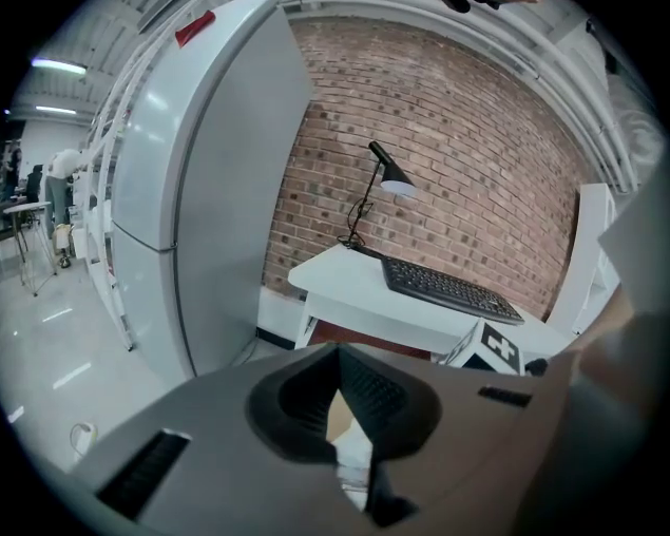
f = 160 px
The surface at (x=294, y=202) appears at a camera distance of 761 millimetres.
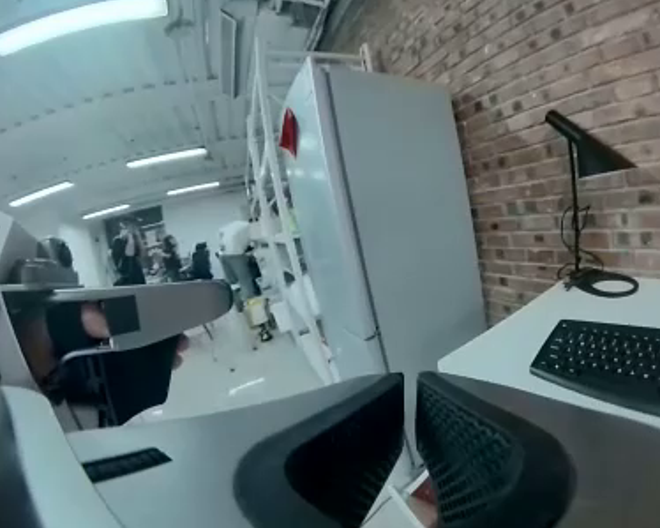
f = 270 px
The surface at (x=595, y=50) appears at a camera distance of 335 millimetres.
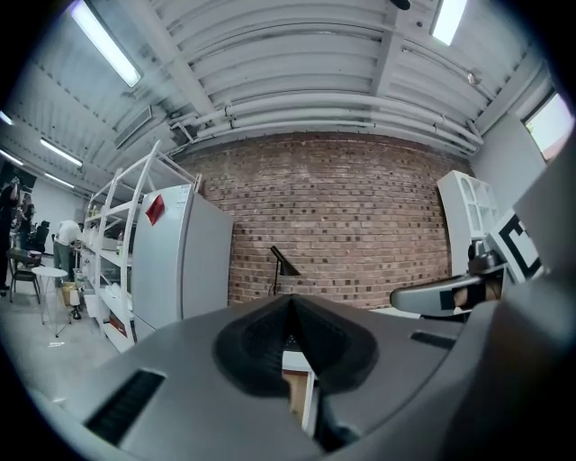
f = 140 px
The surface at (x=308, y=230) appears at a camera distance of 1105 millimetres.
